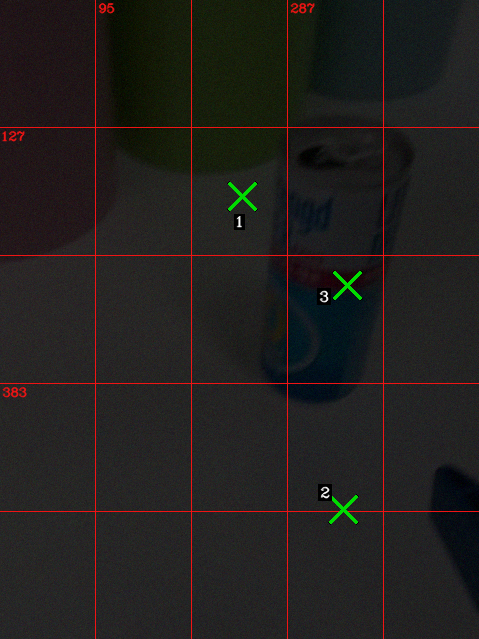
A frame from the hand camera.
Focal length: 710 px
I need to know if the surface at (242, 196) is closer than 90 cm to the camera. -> Yes
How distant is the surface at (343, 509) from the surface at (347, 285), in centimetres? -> Approximately 9 cm.
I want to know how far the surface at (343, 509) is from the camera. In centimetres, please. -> That's 31 cm.
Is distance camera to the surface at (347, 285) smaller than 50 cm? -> Yes
